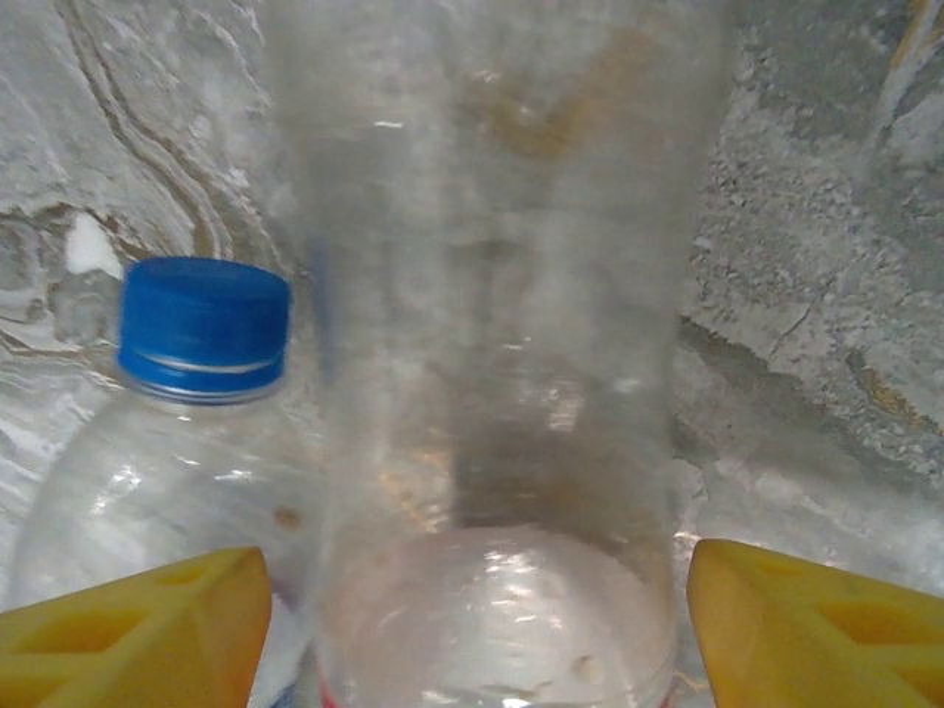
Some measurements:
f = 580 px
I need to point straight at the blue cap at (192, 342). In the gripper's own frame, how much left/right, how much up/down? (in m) left by 0.053 metres; up by 0.028 metres
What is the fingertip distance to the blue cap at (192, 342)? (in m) 0.067 metres
